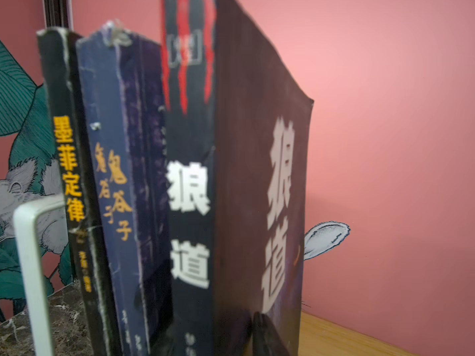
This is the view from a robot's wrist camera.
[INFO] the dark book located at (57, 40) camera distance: 7.2 cm
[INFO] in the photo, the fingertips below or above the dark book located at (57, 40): below
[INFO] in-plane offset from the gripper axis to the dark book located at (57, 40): 5.0 cm left, 9.8 cm up
